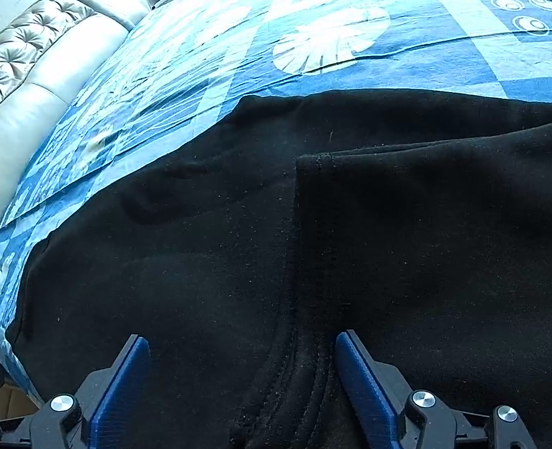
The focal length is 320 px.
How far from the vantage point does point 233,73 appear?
0.305 meters

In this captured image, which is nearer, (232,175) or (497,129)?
(497,129)

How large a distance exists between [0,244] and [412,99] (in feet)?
3.024

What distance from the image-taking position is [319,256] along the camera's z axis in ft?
0.374

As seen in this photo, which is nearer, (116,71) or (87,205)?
(87,205)

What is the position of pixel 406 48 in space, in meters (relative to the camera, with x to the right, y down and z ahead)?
(0.102, -0.136, 0.199)

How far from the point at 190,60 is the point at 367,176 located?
1.390 ft

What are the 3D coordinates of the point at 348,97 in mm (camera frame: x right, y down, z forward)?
(42, -71, 164)

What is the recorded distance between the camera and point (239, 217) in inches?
6.41

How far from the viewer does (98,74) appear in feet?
3.279

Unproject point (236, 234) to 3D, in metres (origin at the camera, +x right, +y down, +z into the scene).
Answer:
(-0.020, 0.005, 0.157)

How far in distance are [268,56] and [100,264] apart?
24.9 centimetres

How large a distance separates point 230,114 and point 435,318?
187mm

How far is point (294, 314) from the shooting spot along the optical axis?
0.112 m

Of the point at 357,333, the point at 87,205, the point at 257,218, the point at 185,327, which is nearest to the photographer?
the point at 357,333

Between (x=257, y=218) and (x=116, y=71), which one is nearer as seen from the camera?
(x=257, y=218)

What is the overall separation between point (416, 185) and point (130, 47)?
125.9 centimetres

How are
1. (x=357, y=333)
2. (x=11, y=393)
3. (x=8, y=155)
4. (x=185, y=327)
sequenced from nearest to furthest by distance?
(x=357, y=333) → (x=185, y=327) → (x=11, y=393) → (x=8, y=155)

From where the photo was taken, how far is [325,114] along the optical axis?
169 mm

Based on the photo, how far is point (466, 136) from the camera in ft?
0.400

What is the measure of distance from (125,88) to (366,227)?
67.3 centimetres

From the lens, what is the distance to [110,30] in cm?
114.8

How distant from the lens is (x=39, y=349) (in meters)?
0.191
